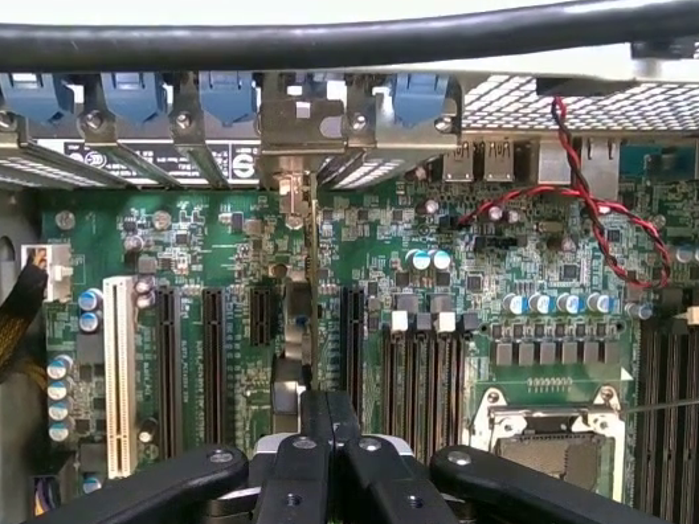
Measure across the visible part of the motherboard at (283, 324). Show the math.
Real size ≈ 27.8 cm
Opposite edges: (46, 324), (654, 324)
Size in the image = 654 − 46 = 608 px
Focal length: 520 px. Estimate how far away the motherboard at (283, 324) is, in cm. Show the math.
Distance = focal length × real size ÷ size in the image = 520 × 27.8 ÷ 608 = 23.8 cm
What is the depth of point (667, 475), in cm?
24.9
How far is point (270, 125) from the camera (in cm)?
12.1
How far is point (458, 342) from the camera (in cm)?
23.4
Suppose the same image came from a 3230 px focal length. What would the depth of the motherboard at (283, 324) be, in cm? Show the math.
Distance = focal length × real size ÷ size in the image = 3230 × 27.8 ÷ 608 = 147.7 cm
